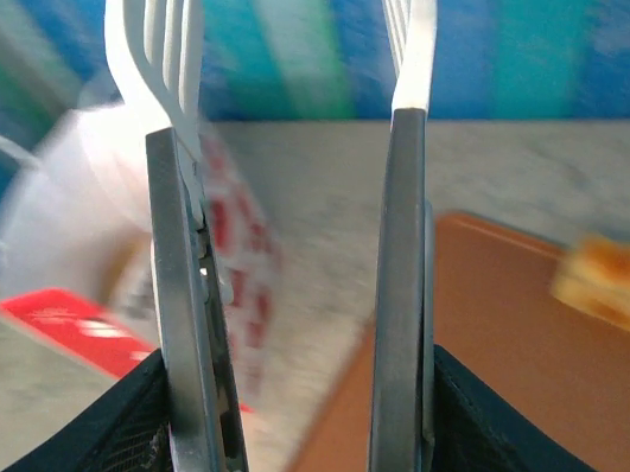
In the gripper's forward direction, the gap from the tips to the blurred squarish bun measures 25.9 centimeters.
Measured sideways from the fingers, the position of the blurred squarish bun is 27.2 centimeters right.
